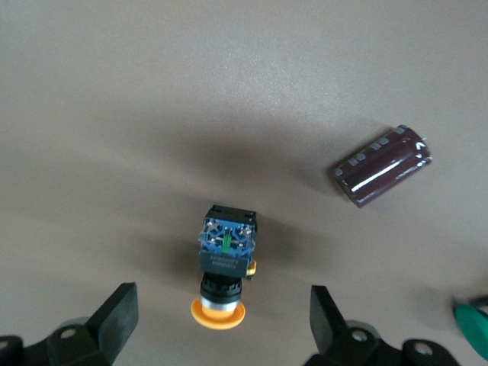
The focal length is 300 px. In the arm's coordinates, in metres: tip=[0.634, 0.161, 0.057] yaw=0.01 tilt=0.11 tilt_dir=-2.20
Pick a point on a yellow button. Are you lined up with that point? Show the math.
Yellow button: at (223, 276)
Going straight down, the gripper lands at: (231, 266)
Offset right in the picture ≈ -0.006 m
Offset up in the picture ≈ -0.010 m
Picture right, in the arm's axes = (cos(yaw), sin(yaw)) = (cos(0.01), sin(0.01)) = (1.000, 0.010)
Picture up, in the arm's axes = (-sin(yaw), cos(yaw)) = (-0.010, 1.000)
Move = offset right × picture right + offset up × picture up = -0.006 × (1.000, 0.010) + (-0.010) × (-0.010, 1.000) = (-0.006, -0.010) m
Goal = tip + move = (0.634, 0.161) + (-0.006, -0.010) = (0.628, 0.151) m
Distance to move = √((-0.006)² + (-0.010)²) = 0.012 m
Lined up (within 0.02 m)? 0.012 < 0.02, so yes
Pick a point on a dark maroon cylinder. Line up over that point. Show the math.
Dark maroon cylinder: at (383, 166)
Going straight down, the gripper lands at: (231, 266)
Offset right in the picture ≈ 0.092 m
Offset up in the picture ≈ 0.065 m
Picture right, in the arm's axes = (cos(yaw), sin(yaw)) = (cos(0.01), sin(0.01)) = (1.000, 0.010)
Picture up, in the arm's axes = (-sin(yaw), cos(yaw)) = (-0.010, 1.000)
Move = offset right × picture right + offset up × picture up = 0.092 × (1.000, 0.010) + 0.065 × (-0.010, 1.000) = (0.091, 0.066) m
Goal = tip + move = (0.634, 0.161) + (0.091, 0.066) = (0.725, 0.227) m
Distance to move = √(0.091² + 0.066²) = 0.112 m
Lined up already (within 0.02 m)? 0.112 ≥ 0.02, so no
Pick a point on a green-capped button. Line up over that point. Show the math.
Green-capped button: at (472, 322)
Going straight down, the gripper lands at: (231, 266)
Offset right in the picture ≈ 0.167 m
Offset up in the picture ≈ -0.047 m
Picture right, in the arm's axes = (cos(yaw), sin(yaw)) = (cos(0.01), sin(0.01)) = (1.000, 0.010)
Picture up, in the arm's axes = (-sin(yaw), cos(yaw)) = (-0.010, 1.000)
Move = offset right × picture right + offset up × picture up = 0.167 × (1.000, 0.010) + (-0.047) × (-0.010, 1.000) = (0.167, -0.045) m
Goal = tip + move = (0.634, 0.161) + (0.167, -0.045) = (0.801, 0.116) m
Distance to move = √(0.167² + (-0.045)²) = 0.173 m
Lined up already (within 0.02 m)? 0.173 ≥ 0.02, so no
